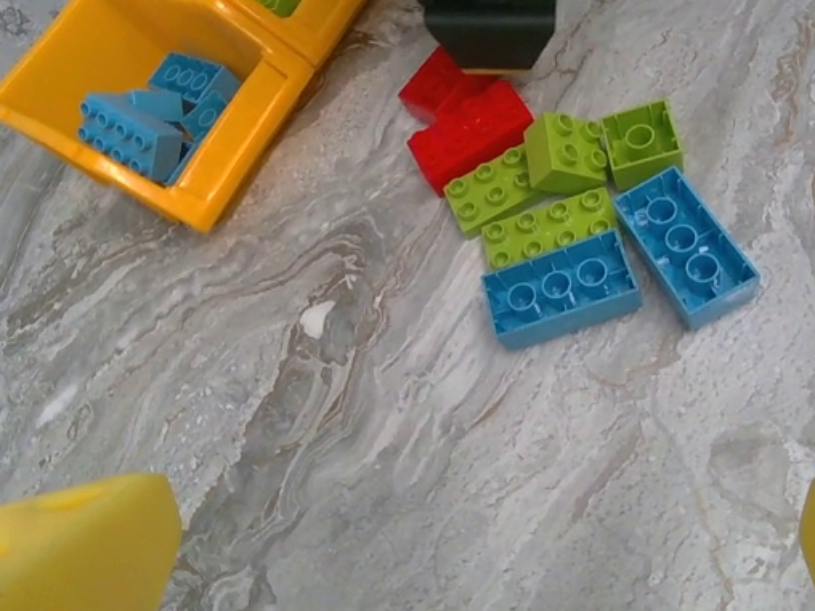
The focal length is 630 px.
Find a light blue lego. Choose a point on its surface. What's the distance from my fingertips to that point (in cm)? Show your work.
Where the fingertips would meet: at (486, 510), depth ≈ 9.3 cm
Light blue lego: at (697, 260), depth ≈ 25.7 cm
Ahead = object depth - fingertip depth = 25.7 - 9.3 = 16.4 cm
Right of the fingertips ≈ 8.8 cm
Down from the fingertips ≈ -4.0 cm
Total distance = √(ahead² + right² + down²) = √(16.4² + 8.8² + (-4.0)²) = 19.0 cm
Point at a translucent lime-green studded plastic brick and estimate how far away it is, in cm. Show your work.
Pixel: (546, 228)
Edge pixels: (485, 250), (611, 206)
Apparent span = √((611 - 485)² + (250 - 206)²) = 133 px
Physical span ≈ 6.3 cm
Distance from the camera = focal length × physical span / apparent span = 630 × 6.3 / 133 = 29.8 cm
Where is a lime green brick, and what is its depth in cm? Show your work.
Pixel: (642, 145)
Edge pixels: (609, 155), (675, 135)
Apparent span = √((675 - 609)² + (155 - 135)²) = 69 px
Physical span ≈ 3.1 cm
Distance from the camera = focal length × physical span / apparent span = 630 × 3.1 / 69 = 28.3 cm
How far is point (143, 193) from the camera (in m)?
0.341
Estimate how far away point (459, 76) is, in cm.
34.3
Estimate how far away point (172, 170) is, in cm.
38.5
